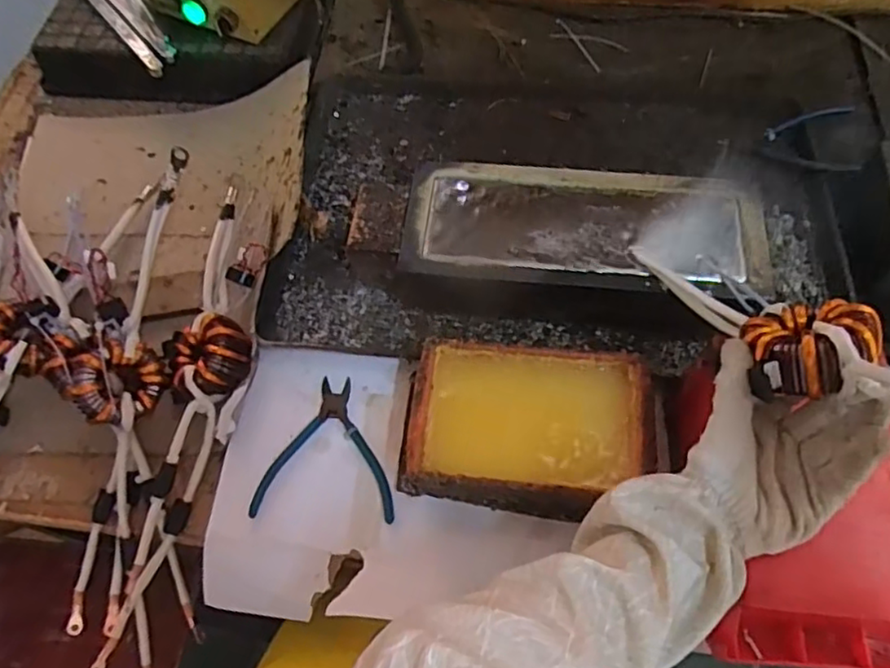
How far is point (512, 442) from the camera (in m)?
0.532
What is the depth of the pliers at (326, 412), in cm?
59.3
